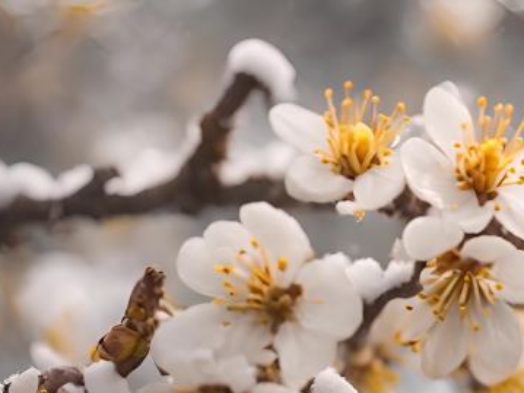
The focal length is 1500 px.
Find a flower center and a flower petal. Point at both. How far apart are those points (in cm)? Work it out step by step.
Flower center: pixel (494, 151), depth ≈ 19.8 cm
Flower petal: pixel (495, 345), depth ≈ 19.2 cm
Gap across the image ≈ 2.5 cm
Depth gap = 19.8 - 19.2 = 0.6 cm
Distance = sqrt(gap across the image^2 + depth gap^2) = sqrt(2.5^2 + 0.6^2) = 2.6 cm
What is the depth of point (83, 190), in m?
0.257
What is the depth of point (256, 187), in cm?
25.1
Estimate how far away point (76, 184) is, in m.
0.258
